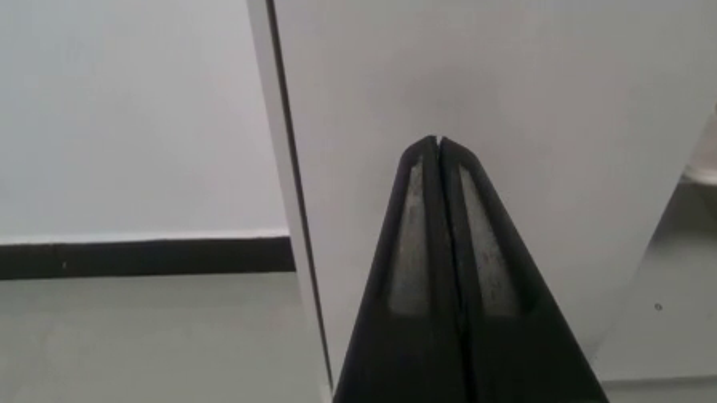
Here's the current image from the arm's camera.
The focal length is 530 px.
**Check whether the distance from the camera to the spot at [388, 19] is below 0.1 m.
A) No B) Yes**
A) No

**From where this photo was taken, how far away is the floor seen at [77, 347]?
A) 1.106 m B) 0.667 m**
B) 0.667 m

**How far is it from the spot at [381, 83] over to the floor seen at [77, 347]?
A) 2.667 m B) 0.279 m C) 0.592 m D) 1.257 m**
C) 0.592 m

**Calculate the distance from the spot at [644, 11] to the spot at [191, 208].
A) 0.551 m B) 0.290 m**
A) 0.551 m

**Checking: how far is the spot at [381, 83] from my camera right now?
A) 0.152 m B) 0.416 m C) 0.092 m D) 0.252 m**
D) 0.252 m

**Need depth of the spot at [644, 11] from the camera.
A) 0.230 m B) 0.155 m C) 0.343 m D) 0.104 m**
A) 0.230 m

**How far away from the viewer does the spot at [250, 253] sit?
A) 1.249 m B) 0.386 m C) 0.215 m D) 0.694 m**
D) 0.694 m

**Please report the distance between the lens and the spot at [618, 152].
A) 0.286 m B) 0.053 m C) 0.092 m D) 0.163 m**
A) 0.286 m

